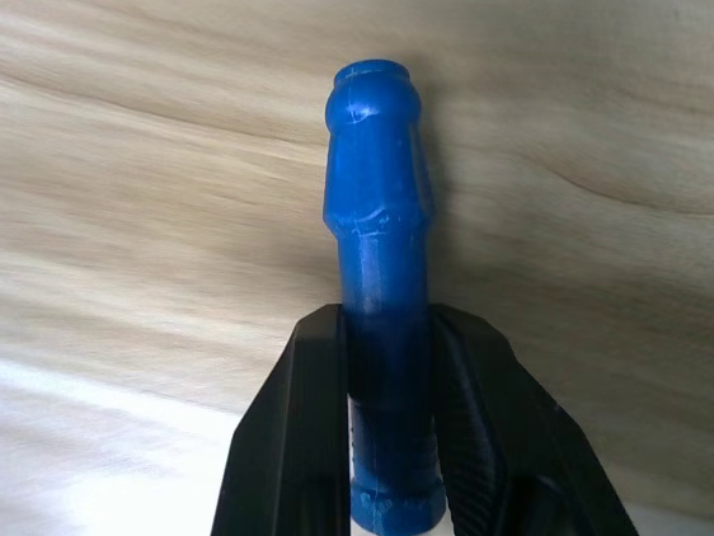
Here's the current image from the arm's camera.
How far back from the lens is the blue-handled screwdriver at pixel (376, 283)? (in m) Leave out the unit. 0.089
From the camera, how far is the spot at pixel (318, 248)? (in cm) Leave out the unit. 11.5
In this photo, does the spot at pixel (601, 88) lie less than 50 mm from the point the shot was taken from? No.
